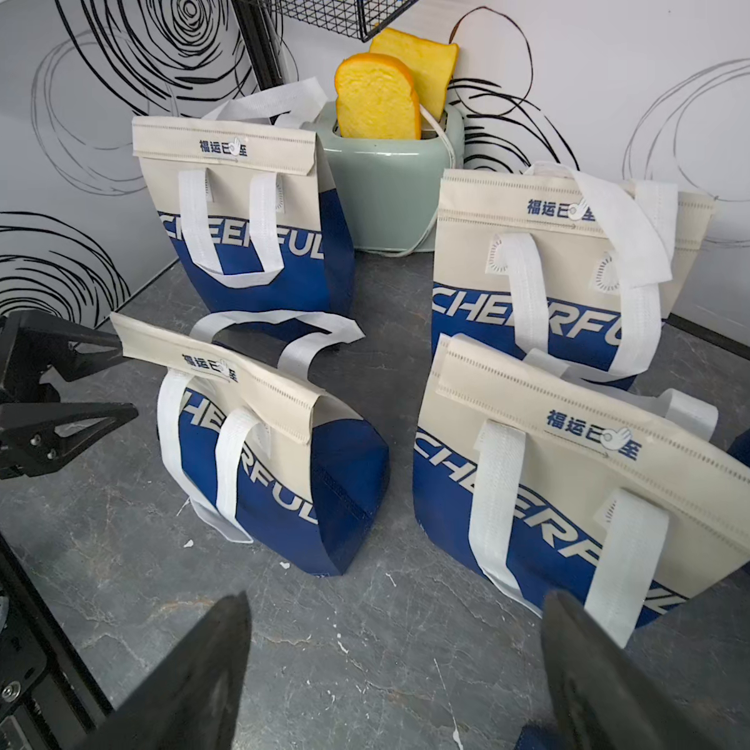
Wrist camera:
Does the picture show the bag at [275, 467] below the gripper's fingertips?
No.
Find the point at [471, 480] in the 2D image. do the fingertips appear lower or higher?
The fingertips are lower in the 2D image.
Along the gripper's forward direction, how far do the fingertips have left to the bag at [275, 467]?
16.9 centimetres in the pointing direction.
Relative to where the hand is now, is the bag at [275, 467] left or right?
The bag at [275, 467]? left.
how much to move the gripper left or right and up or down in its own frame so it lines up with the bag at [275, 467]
Move the gripper 8.5 centimetres to the left and 9.6 centimetres down.
